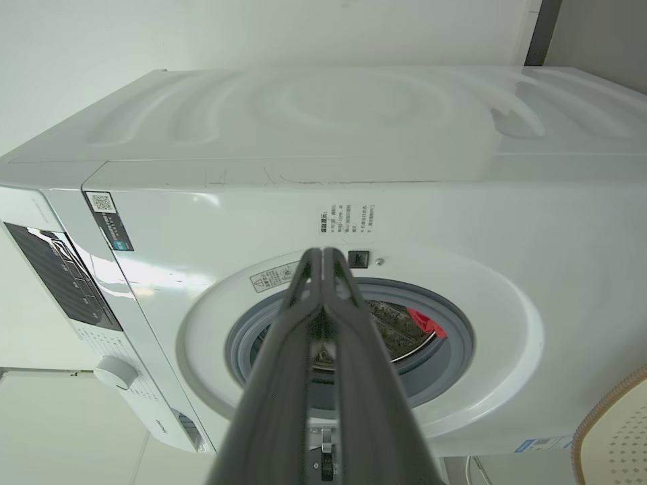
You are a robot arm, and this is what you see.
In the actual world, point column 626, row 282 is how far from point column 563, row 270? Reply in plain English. As the crow flies, point column 626, row 282 to point column 563, row 270 is 8.3 cm.
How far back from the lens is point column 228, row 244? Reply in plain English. The range from the camera to point column 228, row 244 is 31.0 cm.
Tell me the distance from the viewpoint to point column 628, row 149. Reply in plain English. In camera coordinates, point column 628, row 149 has a depth of 32.4 cm.
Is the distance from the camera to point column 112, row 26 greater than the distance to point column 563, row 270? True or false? True.
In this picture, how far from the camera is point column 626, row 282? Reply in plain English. Along the camera's viewing axis, point column 626, row 282 is 35.0 cm out.
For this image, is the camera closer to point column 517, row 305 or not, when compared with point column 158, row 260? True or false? False.
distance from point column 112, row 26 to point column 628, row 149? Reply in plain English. A straight line from point column 112, row 26 to point column 628, row 149 would be 91.9 cm long.
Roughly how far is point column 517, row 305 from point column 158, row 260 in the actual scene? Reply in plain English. The distance from point column 517, row 305 to point column 158, row 260 is 40.3 cm.
